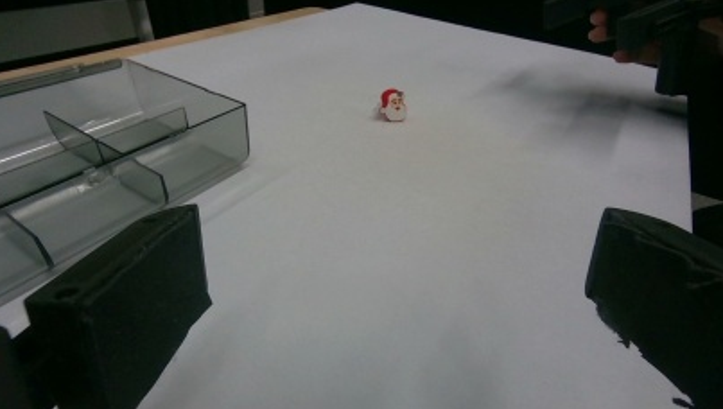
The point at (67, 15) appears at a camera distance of 147.7 cm.
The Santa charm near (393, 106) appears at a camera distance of 32.1 cm.
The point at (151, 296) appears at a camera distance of 6.9 cm.
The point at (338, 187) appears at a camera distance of 24.9 cm.
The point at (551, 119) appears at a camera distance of 35.7 cm.
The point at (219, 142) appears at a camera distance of 22.7 cm.
